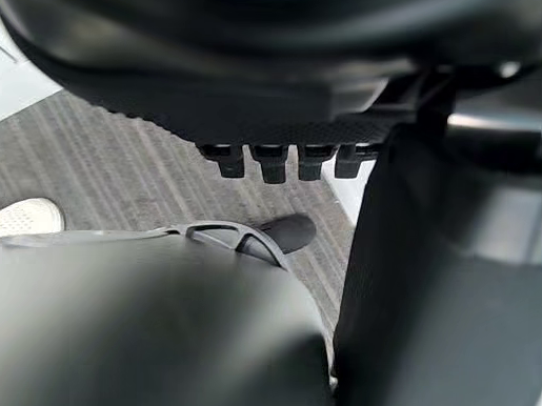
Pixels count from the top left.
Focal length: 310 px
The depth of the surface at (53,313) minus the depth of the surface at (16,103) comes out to -53 cm.
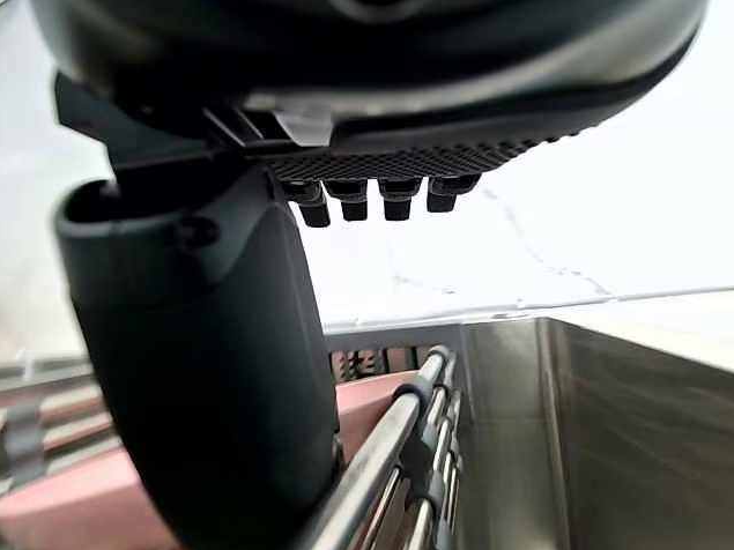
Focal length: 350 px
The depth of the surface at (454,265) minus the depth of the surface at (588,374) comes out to 24 cm.
